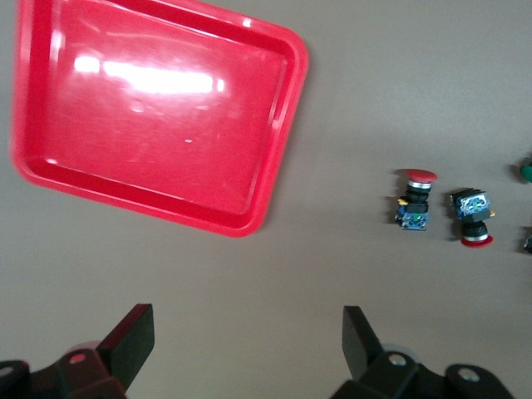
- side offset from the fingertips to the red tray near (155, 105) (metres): left 0.14
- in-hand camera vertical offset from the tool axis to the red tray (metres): up 0.16
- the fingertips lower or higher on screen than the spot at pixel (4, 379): higher
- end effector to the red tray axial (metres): 0.26
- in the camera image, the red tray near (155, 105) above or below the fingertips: above
